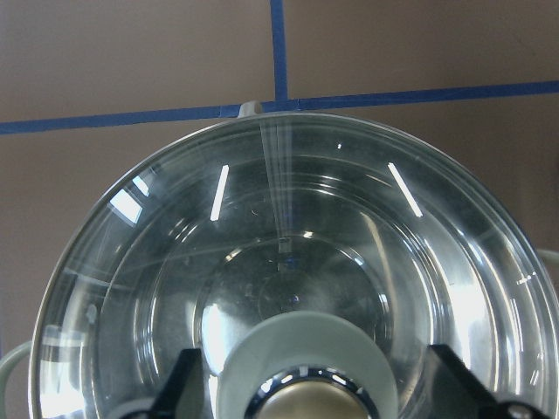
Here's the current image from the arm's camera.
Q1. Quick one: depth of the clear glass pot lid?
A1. 19.4 cm, roughly.

